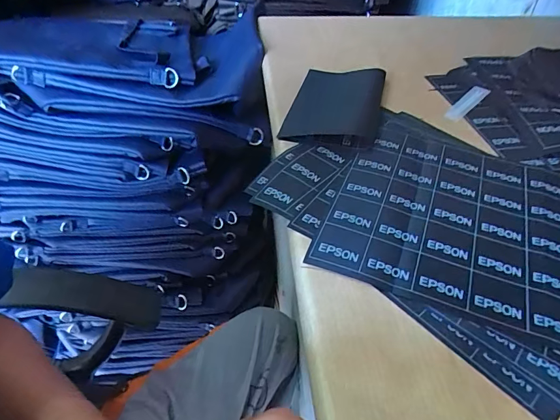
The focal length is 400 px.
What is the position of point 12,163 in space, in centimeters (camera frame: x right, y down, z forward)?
(-38.9, -6.8, 58.4)

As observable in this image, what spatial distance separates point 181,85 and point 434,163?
379mm

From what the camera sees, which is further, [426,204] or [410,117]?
[410,117]

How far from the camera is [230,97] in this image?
0.559 meters

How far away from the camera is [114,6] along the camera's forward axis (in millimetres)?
1164

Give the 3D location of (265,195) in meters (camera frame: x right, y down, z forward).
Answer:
(-0.014, -0.013, 0.379)

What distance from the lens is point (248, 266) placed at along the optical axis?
81.0 cm

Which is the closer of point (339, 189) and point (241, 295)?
point (339, 189)

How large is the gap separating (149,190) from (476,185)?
45.6 centimetres

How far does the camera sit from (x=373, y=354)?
264 mm

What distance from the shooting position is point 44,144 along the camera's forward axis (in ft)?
1.888

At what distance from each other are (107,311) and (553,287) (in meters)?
0.434

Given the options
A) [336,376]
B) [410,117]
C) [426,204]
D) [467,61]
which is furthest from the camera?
[467,61]

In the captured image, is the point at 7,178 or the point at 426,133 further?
the point at 7,178

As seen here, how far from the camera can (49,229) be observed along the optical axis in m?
0.651

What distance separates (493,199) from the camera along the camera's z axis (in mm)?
372

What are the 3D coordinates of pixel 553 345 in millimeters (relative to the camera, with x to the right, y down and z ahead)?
(185, 92, 273)

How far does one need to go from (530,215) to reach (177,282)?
1.897ft

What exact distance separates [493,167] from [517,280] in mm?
140

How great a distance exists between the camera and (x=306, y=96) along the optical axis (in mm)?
510

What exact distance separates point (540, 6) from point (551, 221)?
69.0 centimetres

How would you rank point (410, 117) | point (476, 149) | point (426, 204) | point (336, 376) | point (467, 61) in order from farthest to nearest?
point (467, 61)
point (410, 117)
point (476, 149)
point (426, 204)
point (336, 376)

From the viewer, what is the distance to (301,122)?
1.478 ft
